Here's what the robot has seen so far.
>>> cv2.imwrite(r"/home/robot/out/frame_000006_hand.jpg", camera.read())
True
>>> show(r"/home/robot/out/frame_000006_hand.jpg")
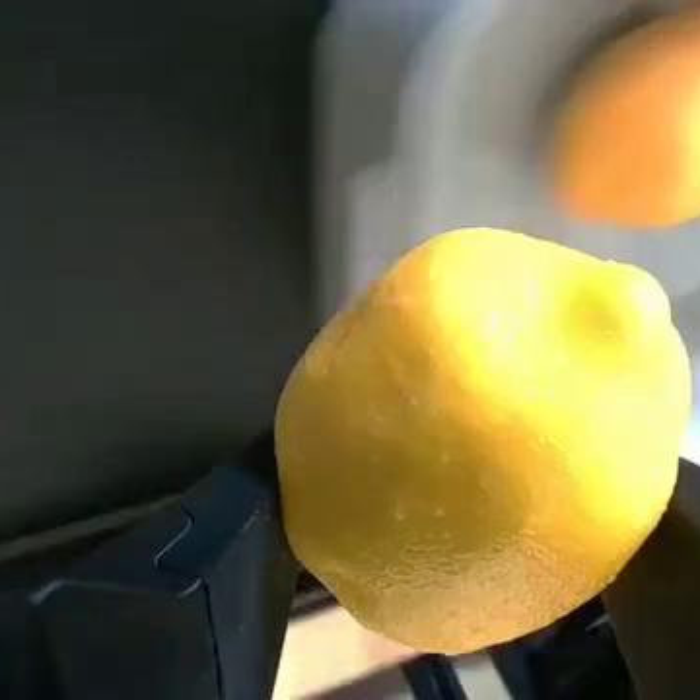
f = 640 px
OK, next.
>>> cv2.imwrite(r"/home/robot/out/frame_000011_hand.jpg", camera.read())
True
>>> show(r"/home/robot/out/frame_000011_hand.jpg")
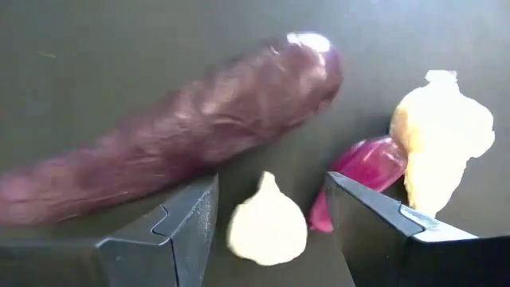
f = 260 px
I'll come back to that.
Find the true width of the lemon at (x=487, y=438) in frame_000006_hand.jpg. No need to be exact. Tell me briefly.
Roughly 57 mm.
